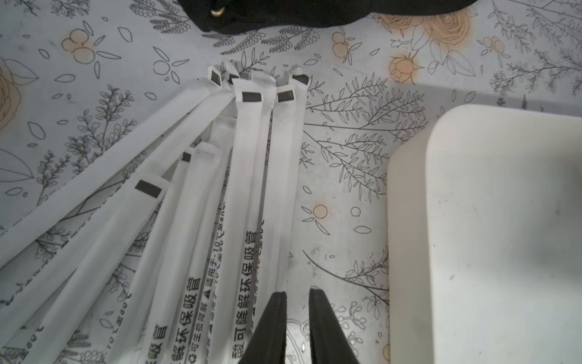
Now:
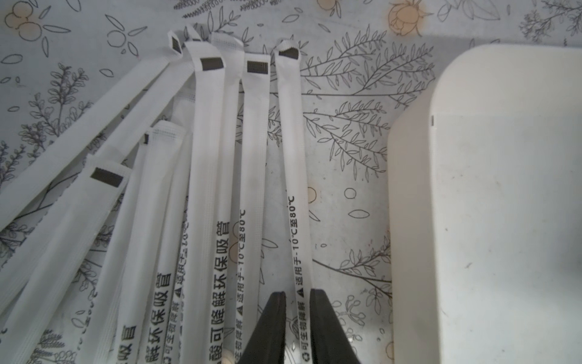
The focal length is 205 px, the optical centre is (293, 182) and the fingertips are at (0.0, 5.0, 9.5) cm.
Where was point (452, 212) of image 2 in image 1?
[438, 231]
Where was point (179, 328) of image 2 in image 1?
[208, 327]
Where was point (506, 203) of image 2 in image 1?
[482, 225]
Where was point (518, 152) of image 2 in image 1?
[491, 183]
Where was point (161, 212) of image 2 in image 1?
[195, 221]
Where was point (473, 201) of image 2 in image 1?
[455, 222]
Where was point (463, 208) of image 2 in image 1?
[448, 228]
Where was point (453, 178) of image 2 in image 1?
[439, 203]
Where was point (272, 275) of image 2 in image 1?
[286, 282]
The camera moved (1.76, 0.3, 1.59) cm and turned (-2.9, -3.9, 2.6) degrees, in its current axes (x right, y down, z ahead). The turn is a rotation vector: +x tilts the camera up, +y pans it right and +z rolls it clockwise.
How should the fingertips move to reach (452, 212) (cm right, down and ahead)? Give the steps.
Same point in image 1: (438, 231)
Lens distortion: small
Without the rotation = (438, 231) rotated by (2.9, 3.9, -2.6) degrees = (460, 215)
Disparity in x = 460 - 452 = 8 px, too small to triangulate
Depth by eye ≈ 10.6 cm
Right of the camera ≈ 8.2 cm
Down from the camera ≈ 1.4 cm
From the fingertips = (right, down, depth) - fingertips = (8.2, 1.4, 10.6) - (0.0, 5.0, 9.5) = (8.2, -3.6, 1.1) cm
Between the fingers? no
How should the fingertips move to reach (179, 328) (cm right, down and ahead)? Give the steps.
Same point in image 1: (208, 327)
Lens distortion: small
Without the rotation = (208, 327) rotated by (2.9, 3.9, -2.6) degrees = (232, 312)
Disparity in x = 232 - 179 = 53 px
Pixels from centre = 232 - 293 = -61 px
Depth = (focal length × move right - pixels from centre × move ahead) / disparity = (205 × 1.76 - (-61) × 1.59) / 53 = (360.8 - (-96.99)) / 53 = 457.79 / 53 = 8.6 cm
Right of the camera ≈ -4.8 cm
Down from the camera ≈ 5.8 cm
From the fingertips = (right, down, depth) - fingertips = (-4.8, 5.8, 8.6) - (0.0, 5.0, 9.5) = (-4.8, 0.8, -0.9) cm
Between the fingers? maybe
